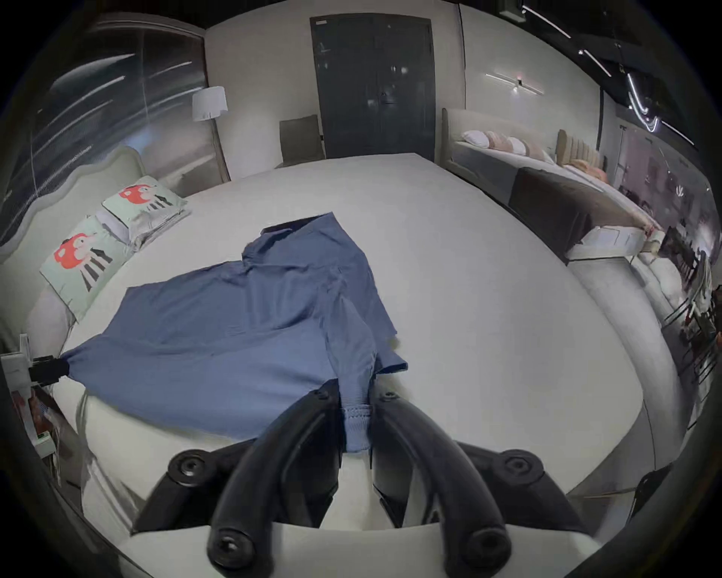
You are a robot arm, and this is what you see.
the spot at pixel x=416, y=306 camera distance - 28.2 centimetres.
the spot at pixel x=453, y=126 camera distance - 196.4 centimetres.
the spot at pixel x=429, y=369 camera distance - 21.6 centimetres.
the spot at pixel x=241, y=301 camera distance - 26.8 centimetres.
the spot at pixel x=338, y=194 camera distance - 61.3 centimetres.
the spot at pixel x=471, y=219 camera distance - 45.8 centimetres.
